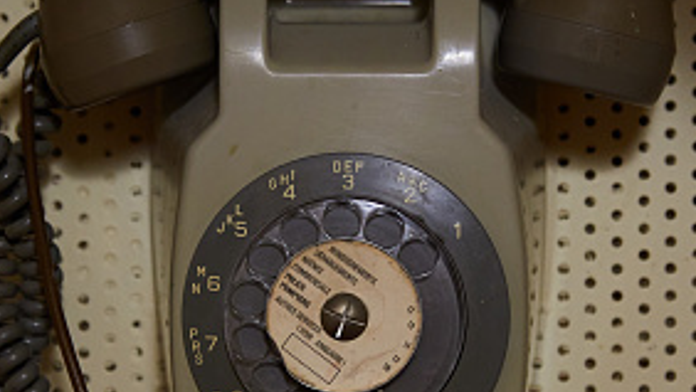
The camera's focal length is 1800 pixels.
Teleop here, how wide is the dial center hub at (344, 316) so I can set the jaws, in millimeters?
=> About 55 millimeters.
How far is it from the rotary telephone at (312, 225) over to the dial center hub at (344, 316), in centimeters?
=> About 3.5 centimeters.
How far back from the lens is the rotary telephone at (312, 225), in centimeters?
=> About 64.5 centimeters.
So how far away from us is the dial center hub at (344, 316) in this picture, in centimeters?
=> About 63.9 centimeters.
